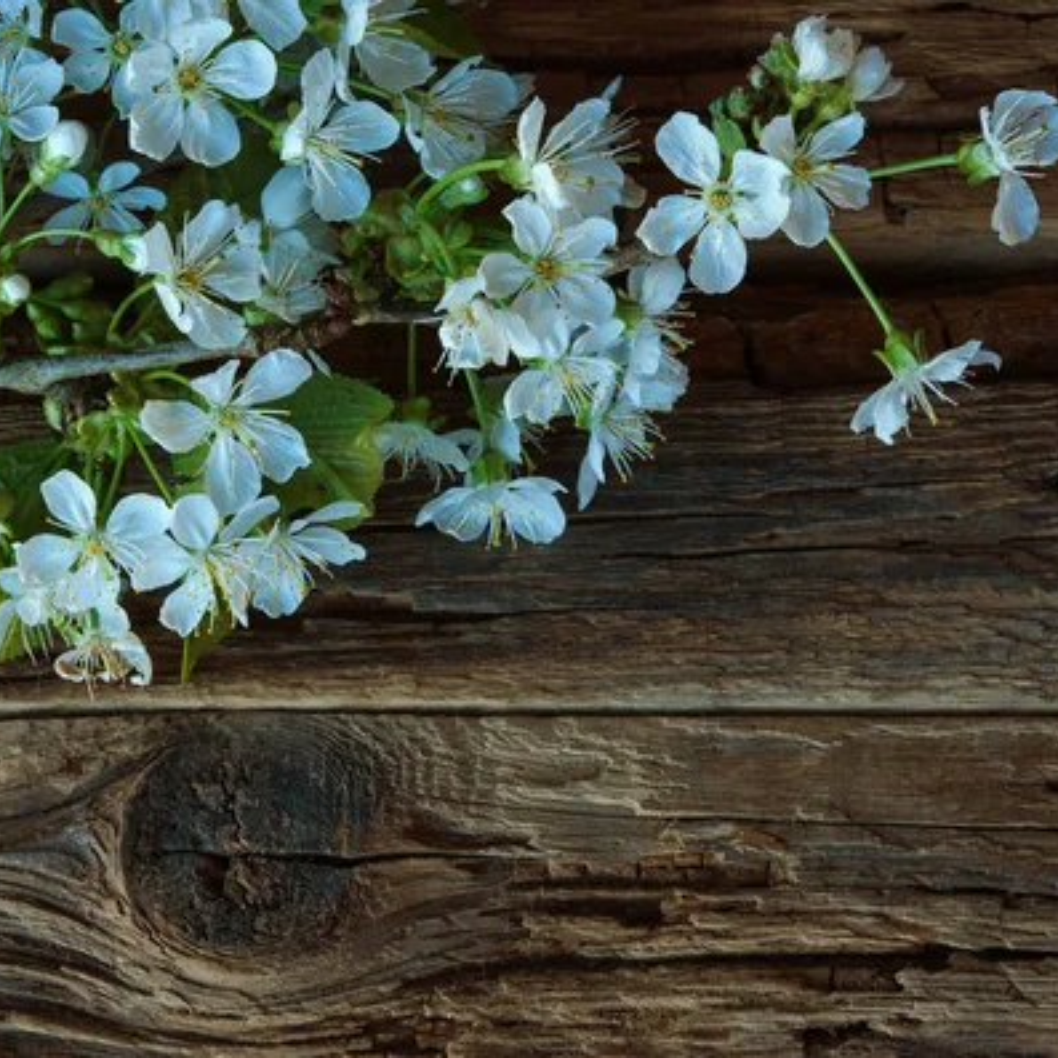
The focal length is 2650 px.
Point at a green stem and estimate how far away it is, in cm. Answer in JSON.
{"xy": [862, 286], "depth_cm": 41.2}
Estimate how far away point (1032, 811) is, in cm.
47.4
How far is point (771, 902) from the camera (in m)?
0.47
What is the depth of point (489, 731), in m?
0.48
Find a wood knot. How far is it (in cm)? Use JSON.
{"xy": [251, 832], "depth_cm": 47.1}
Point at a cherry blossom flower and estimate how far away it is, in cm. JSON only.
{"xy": [712, 203], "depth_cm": 41.1}
